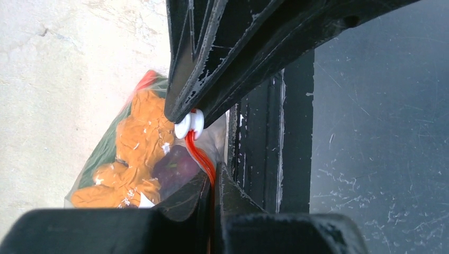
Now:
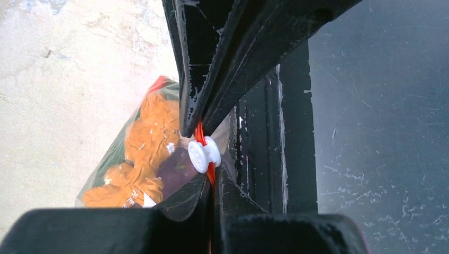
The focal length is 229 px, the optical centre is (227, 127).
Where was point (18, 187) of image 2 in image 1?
[8, 170]
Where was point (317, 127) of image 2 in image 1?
[316, 131]
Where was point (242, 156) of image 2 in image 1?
[240, 154]
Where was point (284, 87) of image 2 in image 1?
[287, 87]
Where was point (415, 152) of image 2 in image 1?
[406, 162]
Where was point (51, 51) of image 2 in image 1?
[47, 30]
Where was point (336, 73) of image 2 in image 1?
[339, 78]
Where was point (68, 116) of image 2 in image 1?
[63, 101]
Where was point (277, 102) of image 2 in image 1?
[279, 102]
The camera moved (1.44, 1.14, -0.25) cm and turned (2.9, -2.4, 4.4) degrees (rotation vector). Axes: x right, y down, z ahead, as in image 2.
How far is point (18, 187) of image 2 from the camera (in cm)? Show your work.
Match in image 1: (8, 170)
Lens distortion: small
Without the rotation = (8, 170) rotated by (-2.9, 2.4, -4.4) degrees = (27, 196)
Shift in x = 27 - 18 = 9 px, too small to triangulate
Estimated depth ≈ 29.6 cm
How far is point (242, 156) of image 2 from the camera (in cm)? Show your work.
Match in image 1: (240, 154)
Lens distortion: small
Without the rotation = (240, 154) rotated by (-2.9, 2.4, -4.4) degrees = (252, 164)
Shift in x = 252 - 242 = 10 px
Pixels from centre = 252 - 227 = 25 px
Depth = (focal length * move right - pixels from centre * move ahead) / shift = (229 * 1.44 - 25 * (-0.25)) / 10 = (329.76 - (-6.25)) / 10 = 336.01 / 10 = 33.6 cm
